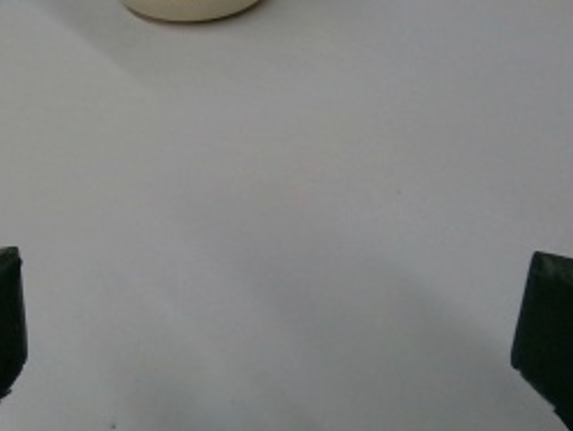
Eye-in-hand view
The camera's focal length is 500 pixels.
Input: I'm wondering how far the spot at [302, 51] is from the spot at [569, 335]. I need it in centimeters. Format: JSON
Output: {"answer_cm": 21.7}
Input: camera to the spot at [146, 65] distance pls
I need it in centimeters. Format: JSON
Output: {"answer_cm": 25.7}
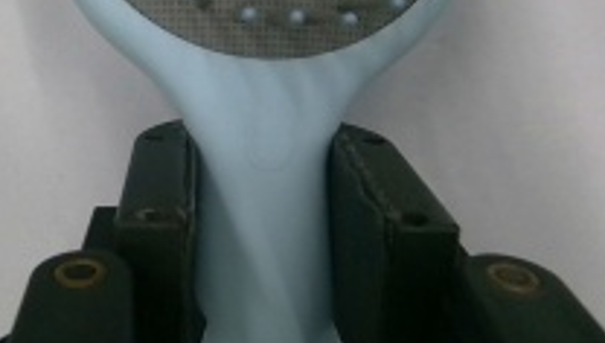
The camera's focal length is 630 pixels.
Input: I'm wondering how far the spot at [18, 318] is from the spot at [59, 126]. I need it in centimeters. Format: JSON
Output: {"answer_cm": 6.9}
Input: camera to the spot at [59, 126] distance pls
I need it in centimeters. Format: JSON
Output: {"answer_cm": 12.0}
